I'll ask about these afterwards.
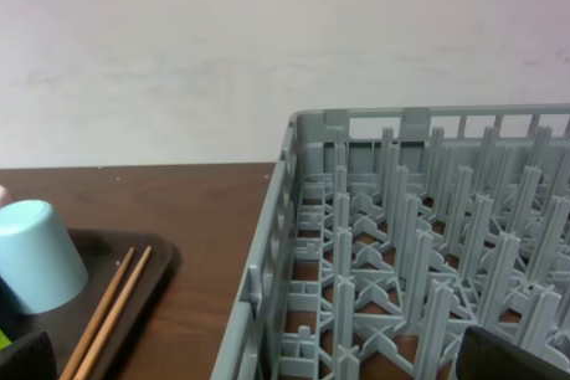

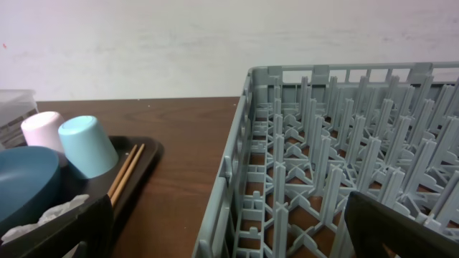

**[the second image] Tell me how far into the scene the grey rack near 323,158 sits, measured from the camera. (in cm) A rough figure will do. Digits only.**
28

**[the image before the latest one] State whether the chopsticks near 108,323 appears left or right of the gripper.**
left

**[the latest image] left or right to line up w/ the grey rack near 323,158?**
right

